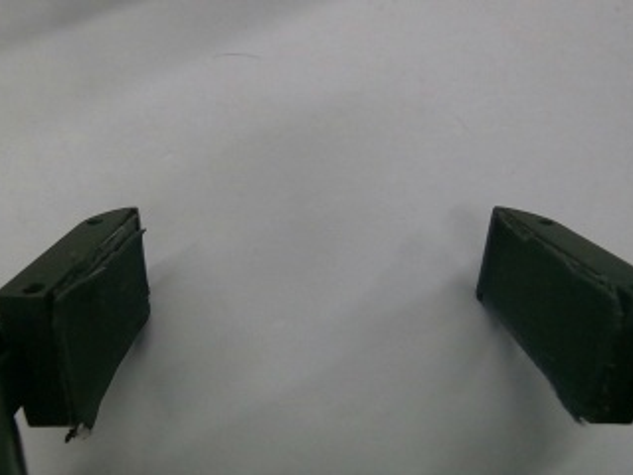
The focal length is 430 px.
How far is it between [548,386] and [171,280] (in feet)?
0.313

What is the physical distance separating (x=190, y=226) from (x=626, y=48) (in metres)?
0.157

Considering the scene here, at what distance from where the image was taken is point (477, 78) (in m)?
0.144

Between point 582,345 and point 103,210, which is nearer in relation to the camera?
point 582,345

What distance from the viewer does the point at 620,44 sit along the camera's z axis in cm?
15.3

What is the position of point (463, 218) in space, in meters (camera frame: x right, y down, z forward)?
(0.040, -0.005, 0.121)

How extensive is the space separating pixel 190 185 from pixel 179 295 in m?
0.033

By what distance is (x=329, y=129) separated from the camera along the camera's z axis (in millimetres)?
132

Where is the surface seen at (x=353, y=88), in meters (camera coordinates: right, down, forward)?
(0.012, -0.048, 0.140)

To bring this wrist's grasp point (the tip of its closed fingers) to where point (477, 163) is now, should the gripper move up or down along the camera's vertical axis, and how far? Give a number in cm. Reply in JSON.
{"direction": "up", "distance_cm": 2.4}

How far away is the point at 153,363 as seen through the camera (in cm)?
10.1

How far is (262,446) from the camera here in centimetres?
9.5

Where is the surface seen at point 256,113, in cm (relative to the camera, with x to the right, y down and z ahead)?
(-1.9, -3.9, 13.4)

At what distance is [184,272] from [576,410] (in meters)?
0.089

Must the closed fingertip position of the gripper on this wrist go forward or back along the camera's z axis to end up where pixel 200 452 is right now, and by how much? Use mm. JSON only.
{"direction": "back", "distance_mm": 19}

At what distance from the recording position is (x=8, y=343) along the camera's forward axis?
6.1 centimetres

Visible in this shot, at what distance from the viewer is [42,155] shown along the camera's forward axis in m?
0.124

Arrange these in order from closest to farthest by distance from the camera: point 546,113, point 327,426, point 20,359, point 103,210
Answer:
1. point 20,359
2. point 327,426
3. point 103,210
4. point 546,113

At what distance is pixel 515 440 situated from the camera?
3.86 inches

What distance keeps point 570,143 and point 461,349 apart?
0.245 feet

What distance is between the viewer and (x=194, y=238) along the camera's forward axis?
115mm

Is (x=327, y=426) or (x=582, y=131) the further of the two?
(x=582, y=131)

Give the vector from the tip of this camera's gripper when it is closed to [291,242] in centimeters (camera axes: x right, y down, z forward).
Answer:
(-0.9, -0.1, 0.4)

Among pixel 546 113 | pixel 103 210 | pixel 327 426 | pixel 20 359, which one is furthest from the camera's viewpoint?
pixel 546 113

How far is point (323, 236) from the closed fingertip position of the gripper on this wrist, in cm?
0.6

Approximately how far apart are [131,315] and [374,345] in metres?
0.057

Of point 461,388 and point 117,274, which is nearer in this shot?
point 117,274
